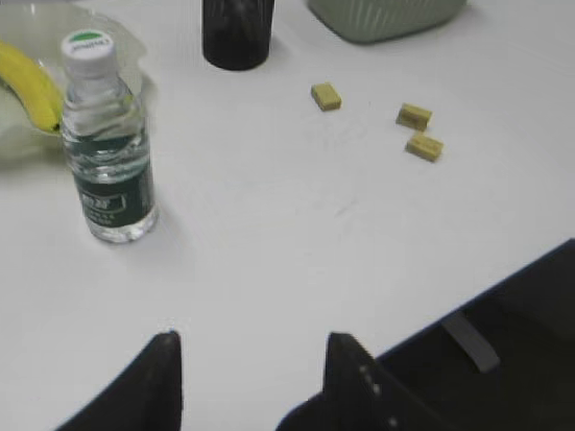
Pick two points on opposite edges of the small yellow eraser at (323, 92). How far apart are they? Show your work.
Actual span: about 3.3 cm
Endpoints: (318, 84), (334, 109)
Apparent span = sqrt((334 - 318)^2 + (109 - 84)^2) = 30 px
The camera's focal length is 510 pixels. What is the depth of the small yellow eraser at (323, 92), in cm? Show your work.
Distance from the camera = focal length * actual span / apparent span = 510 * 3.3 / 30 = 56.1 cm
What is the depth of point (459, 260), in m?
0.43
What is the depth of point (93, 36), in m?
0.31
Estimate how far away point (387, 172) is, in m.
0.49
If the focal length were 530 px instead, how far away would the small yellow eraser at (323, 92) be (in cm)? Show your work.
Distance from the camera = focal length * actual span / apparent span = 530 * 3.3 / 30 = 58.3 cm
